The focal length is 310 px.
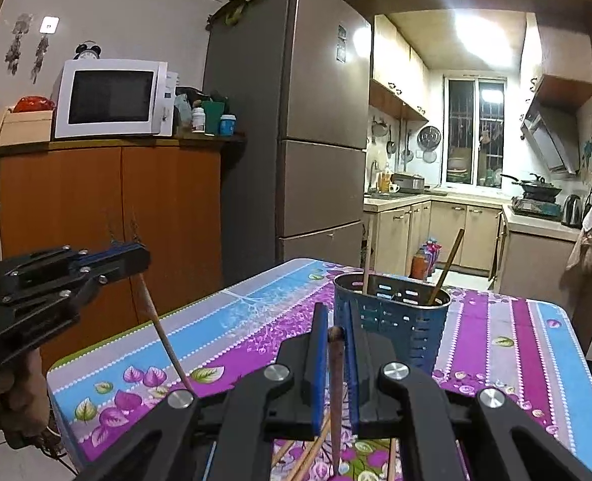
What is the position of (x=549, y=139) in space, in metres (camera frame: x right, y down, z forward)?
(1.930, -0.798, 1.698)

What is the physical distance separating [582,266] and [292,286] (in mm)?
1402

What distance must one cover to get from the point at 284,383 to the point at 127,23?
149.4cm

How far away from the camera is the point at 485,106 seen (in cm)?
287.5

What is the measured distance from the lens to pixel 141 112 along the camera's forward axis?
0.804m

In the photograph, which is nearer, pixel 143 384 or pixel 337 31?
pixel 143 384

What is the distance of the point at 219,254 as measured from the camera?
1200 millimetres

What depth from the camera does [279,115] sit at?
1031 mm

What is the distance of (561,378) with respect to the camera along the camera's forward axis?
310 mm

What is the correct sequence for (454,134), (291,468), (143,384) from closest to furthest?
1. (291,468)
2. (143,384)
3. (454,134)

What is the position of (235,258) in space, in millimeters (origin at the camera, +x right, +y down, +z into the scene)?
(-259, 75, 1301)

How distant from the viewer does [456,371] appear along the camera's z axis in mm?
388

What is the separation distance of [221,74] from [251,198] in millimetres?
627

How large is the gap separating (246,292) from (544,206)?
2071 millimetres

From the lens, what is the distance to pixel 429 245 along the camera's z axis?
9.306 feet

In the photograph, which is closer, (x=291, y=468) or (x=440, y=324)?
(x=291, y=468)

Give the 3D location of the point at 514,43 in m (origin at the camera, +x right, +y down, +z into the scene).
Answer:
(1.875, -1.788, 1.808)

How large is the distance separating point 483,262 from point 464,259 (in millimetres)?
209

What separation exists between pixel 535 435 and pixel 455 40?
313.6 centimetres

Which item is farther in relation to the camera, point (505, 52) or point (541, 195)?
point (505, 52)

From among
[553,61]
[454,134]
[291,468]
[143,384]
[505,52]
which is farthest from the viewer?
[454,134]

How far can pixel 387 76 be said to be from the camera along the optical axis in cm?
205.1

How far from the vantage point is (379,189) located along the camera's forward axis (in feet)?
9.947
